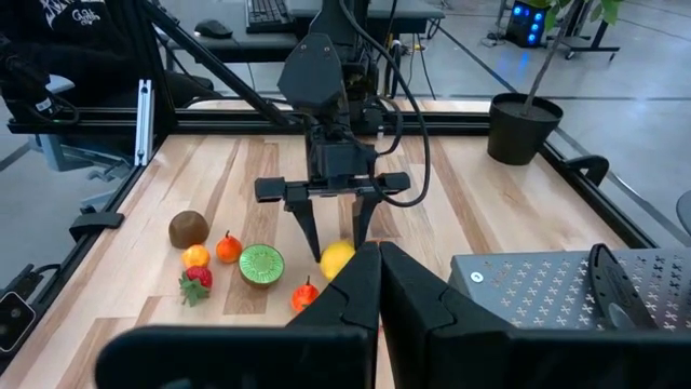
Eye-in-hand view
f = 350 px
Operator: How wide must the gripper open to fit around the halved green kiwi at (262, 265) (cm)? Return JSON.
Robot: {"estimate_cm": 5.1}
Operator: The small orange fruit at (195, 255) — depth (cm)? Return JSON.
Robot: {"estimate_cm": 40.8}
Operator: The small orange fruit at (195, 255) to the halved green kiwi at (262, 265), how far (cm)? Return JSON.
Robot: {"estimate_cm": 8.3}
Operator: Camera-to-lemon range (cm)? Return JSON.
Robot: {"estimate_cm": 41.4}
